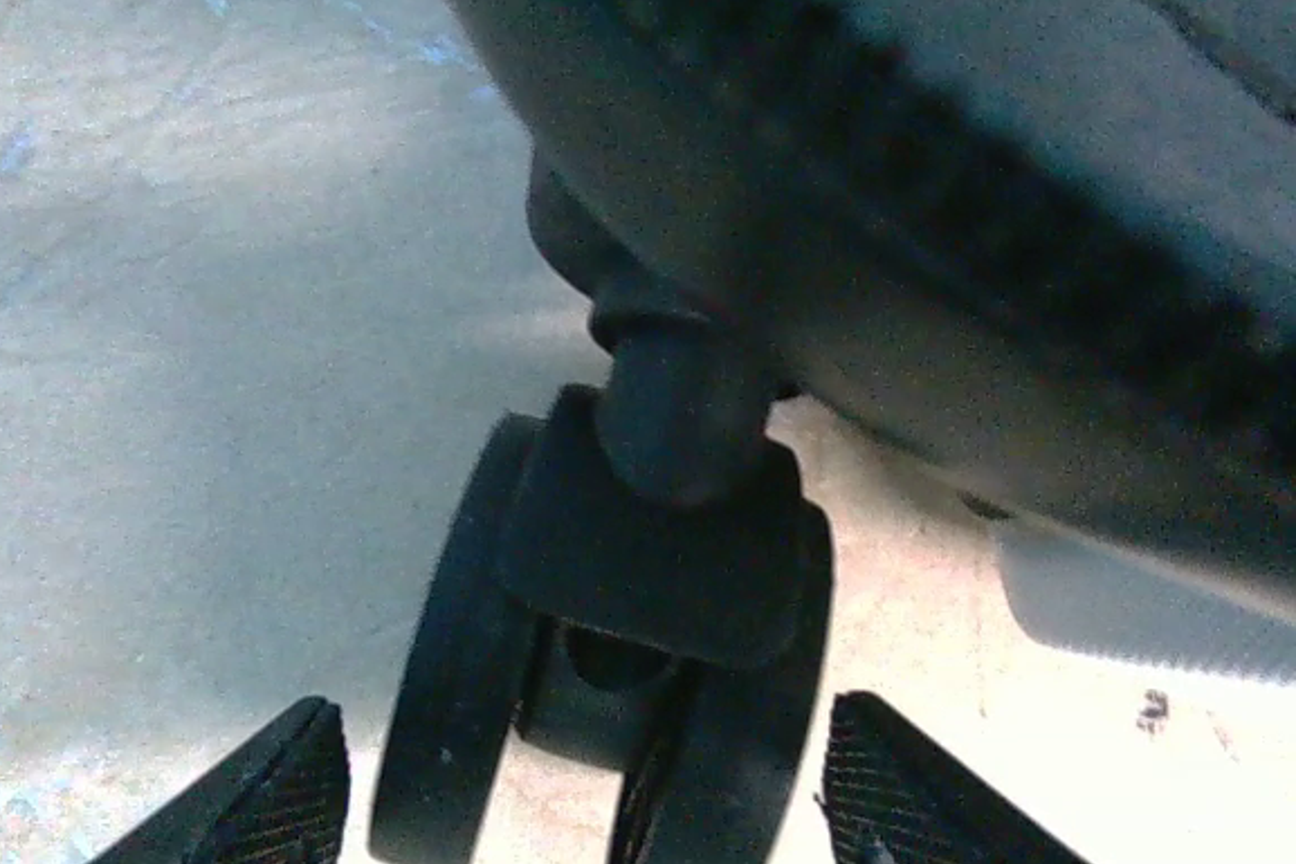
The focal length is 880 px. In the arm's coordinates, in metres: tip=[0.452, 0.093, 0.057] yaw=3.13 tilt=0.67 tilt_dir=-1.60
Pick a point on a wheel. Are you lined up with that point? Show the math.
Wheel: at (600, 685)
Going straight down, the gripper lands at: (587, 742)
Gap right in the picture ≈ 0.001 m
Gap up in the picture ≈ 0.007 m
Picture right, in the arm's axes = (cos(yaw), sin(yaw)) = (cos(3.13), sin(3.13)) = (-1.000, 0.012)
Picture up, in the arm's axes = (-sin(yaw), cos(yaw)) = (-0.012, -1.000)
Move = gap right × picture right + gap up × picture up = 0.001 × (-1.000, 0.012) + 0.007 × (-0.012, -1.000) = (-0.001, -0.007) m
Target = tip + move = (0.452, 0.093) + (-0.001, -0.007) = (0.451, 0.086) m
Length of the move = √((-0.001)² + (-0.007)²) = 0.007 m
Lined up (within 0.02 m)? 0.007 < 0.02, so yes
